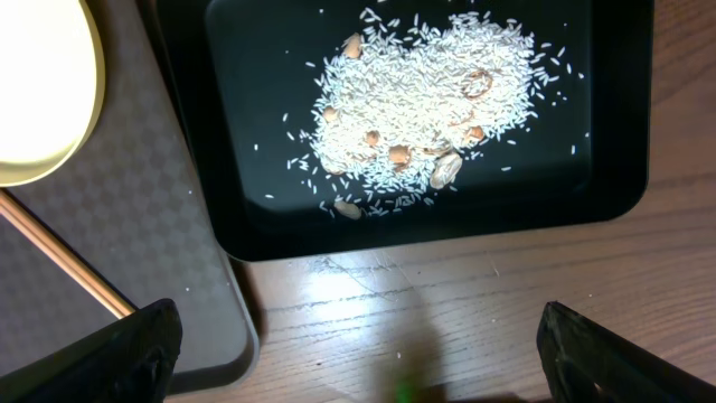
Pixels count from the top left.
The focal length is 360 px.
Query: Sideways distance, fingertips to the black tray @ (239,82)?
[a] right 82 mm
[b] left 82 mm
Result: [b]
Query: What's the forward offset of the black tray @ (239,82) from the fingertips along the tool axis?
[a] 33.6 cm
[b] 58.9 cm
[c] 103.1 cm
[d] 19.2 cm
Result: [d]
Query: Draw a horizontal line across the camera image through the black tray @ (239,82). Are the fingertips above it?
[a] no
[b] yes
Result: [a]
